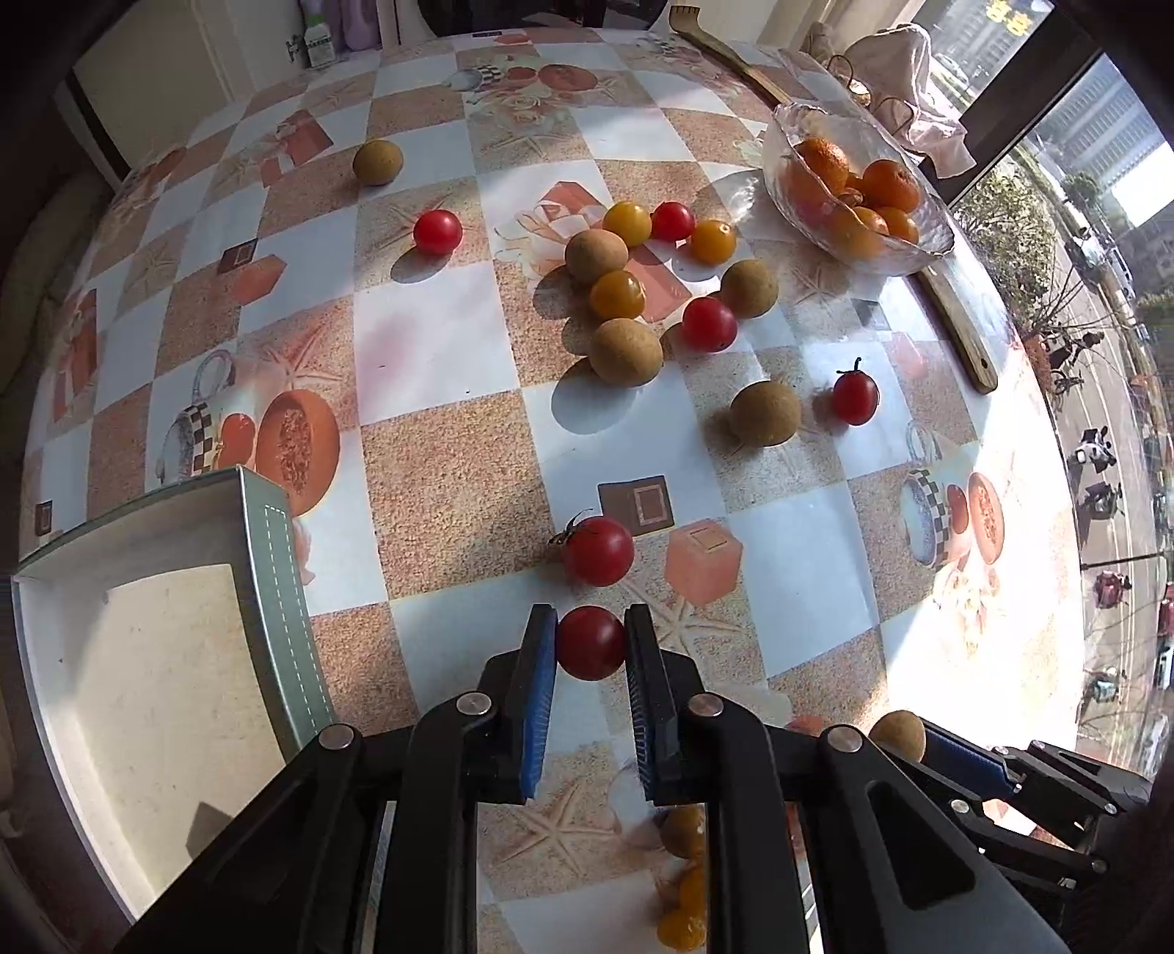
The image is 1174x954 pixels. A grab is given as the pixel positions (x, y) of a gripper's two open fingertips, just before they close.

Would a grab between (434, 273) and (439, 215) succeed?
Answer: Yes

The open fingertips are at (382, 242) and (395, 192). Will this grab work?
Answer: No

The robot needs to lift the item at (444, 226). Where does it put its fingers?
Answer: [[443, 279], [456, 208]]

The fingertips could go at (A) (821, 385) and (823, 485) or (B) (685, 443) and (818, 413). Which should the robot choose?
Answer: B

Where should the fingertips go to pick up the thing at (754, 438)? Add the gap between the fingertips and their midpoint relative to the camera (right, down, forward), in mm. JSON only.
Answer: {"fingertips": [[719, 374], [791, 470]], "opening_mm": 48, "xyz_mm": [65, -31, 169]}

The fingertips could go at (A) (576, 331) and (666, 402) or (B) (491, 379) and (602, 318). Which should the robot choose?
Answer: A

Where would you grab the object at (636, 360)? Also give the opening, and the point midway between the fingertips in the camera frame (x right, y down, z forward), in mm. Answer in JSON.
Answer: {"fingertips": [[560, 342], [681, 390]], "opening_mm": 50, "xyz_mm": [11, -52, 166]}

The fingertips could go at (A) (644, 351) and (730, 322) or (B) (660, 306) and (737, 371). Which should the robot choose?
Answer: B

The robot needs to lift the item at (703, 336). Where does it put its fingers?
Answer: [[661, 317], [743, 355]]

